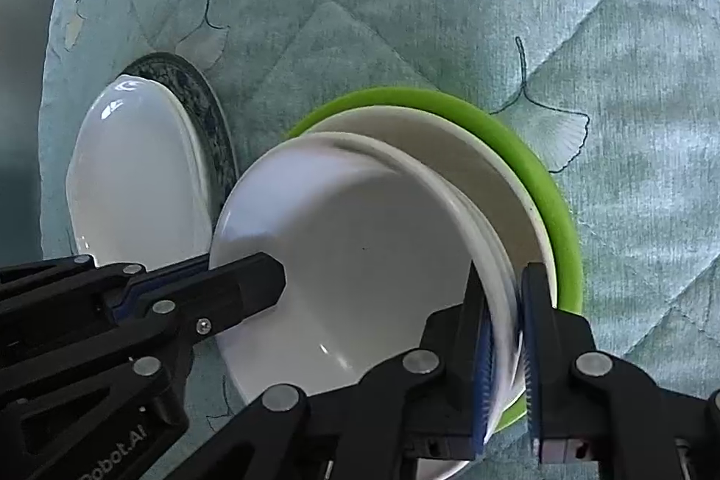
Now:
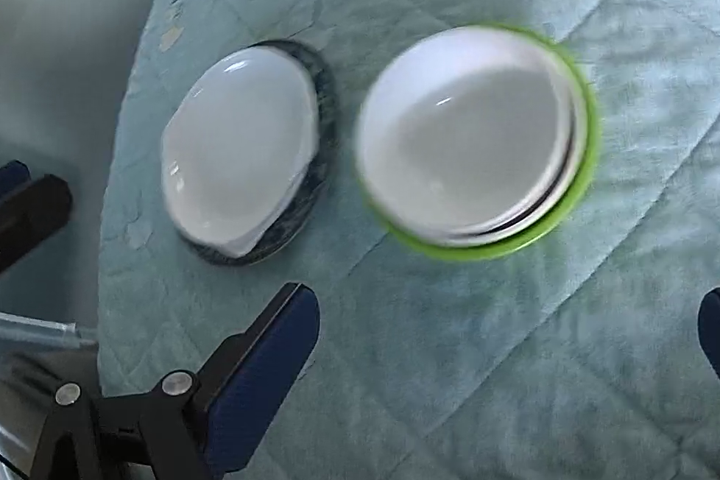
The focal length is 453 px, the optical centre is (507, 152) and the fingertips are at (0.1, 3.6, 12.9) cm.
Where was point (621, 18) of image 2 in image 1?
[634, 33]
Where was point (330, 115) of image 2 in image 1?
[226, 173]
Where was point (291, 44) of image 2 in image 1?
[176, 61]
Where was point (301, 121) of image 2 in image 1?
[191, 189]
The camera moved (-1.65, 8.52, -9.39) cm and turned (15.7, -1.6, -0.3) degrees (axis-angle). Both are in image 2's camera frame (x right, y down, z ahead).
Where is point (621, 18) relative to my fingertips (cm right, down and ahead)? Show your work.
In image 1: (634, 33)
Lens distortion: small
Corrected for the turn = (634, 33) rotated by (-15.7, 1.6, 0.3) degrees = (644, 160)
Shift in y = 160 − 18 = 142 px
Pixels from centre = 160 − 152 = 8 px
Depth = (focal length × move down − pixels from centre × move ahead) / shift = (453 × 8.52 − 8 × (-9.39)) / 142 = (3859.56 − (-75.12)) / 142 = 3934.68 / 142 = 27.7 cm
Right of the camera ≈ 7.4 cm
Down from the camera ≈ -8.7 cm
From the fingertips = (right, down, depth) − fingertips = (7.4, -8.7, 27.7) − (0.1, 3.6, 12.9) = (7.3, -12.3, 14.8) cm
Would closing now pinch that exact spot? no
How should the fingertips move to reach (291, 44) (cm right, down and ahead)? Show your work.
In image 1: (176, 61)
Lens distortion: significant, but it mostly cancels in the depth
Corrected for the turn = (176, 61) rotated by (-15.7, 1.6, 0.3) degrees = (201, 185)
Shift in y = 185 − 44 = 141 px
Pixels from centre = 185 − 152 = 33 px
Depth = (focal length × move down − pixels from centre × move ahead) / shift = (453 × 8.52 − 33 × (-9.39)) / 141 = (3859.56 − (-309.87)) / 141 = 4169.43 / 141 = 29.6 cm
Right of the camera ≈ -15.6 cm
Down from the camera ≈ -7.9 cm
From the fingertips = (right, down, depth) − fingertips = (-15.6, -7.9, 29.6) − (0.1, 3.6, 12.9) = (-15.7, -11.5, 16.7) cm
Would closing now pinch that exact spot? no
